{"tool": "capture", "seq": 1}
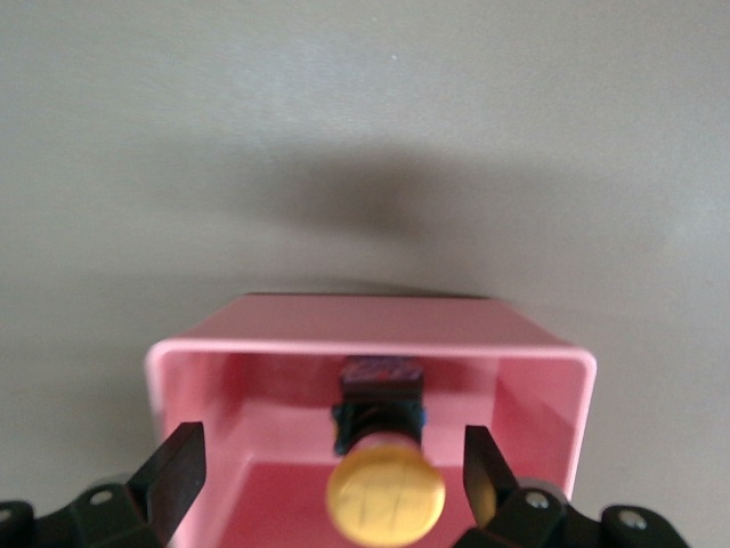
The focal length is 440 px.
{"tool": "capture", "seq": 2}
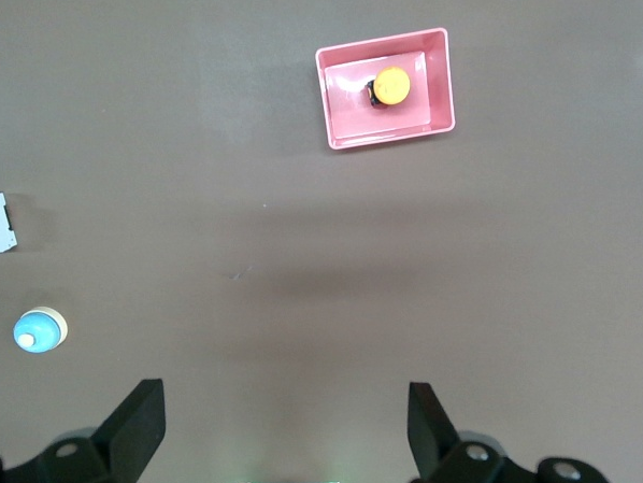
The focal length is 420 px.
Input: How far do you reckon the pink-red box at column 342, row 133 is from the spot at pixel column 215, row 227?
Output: Approx. 21.2cm
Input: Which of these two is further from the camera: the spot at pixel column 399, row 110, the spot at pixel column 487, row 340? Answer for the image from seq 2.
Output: The spot at pixel column 487, row 340
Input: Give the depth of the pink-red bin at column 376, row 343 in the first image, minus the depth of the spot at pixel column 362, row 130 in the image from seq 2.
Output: -39.0cm
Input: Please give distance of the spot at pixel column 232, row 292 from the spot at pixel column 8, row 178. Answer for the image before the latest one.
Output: Approx. 11.1cm
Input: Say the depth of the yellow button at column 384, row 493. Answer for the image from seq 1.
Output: Approx. 14.3cm
